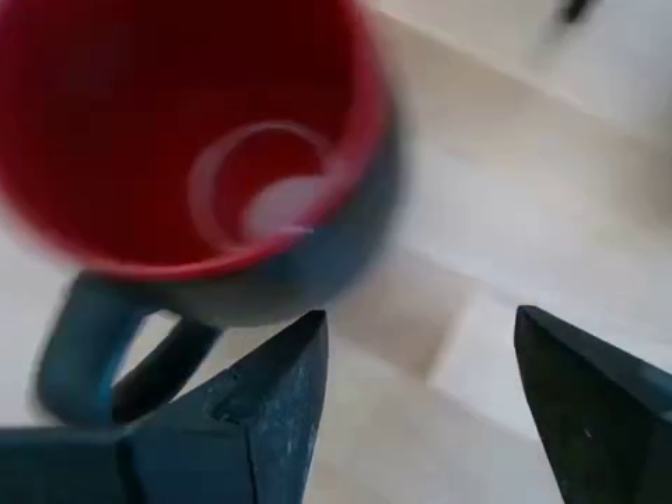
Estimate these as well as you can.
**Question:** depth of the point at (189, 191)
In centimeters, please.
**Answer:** Around 17.1 cm.

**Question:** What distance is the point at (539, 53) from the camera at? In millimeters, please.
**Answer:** It's about 205 mm away.

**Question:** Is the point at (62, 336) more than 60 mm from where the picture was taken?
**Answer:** Yes

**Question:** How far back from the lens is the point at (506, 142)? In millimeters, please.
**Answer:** The depth is 200 mm.

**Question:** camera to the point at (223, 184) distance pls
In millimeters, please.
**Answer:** It's 179 mm away.

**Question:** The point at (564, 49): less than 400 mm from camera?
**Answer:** Yes

